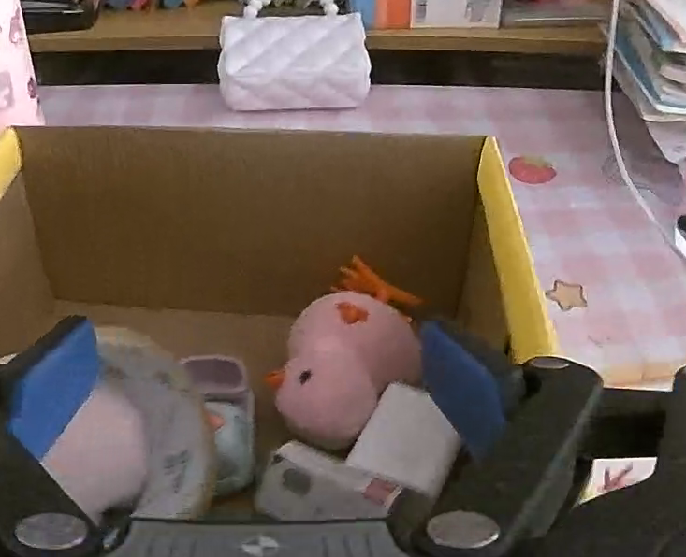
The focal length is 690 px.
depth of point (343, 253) About 0.357 m
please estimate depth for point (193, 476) About 0.256 m
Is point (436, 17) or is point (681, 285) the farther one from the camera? Point (436, 17)
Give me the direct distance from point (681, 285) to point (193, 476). About 0.321 m
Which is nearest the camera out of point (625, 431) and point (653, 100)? Point (625, 431)
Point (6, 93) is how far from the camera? About 0.424 m
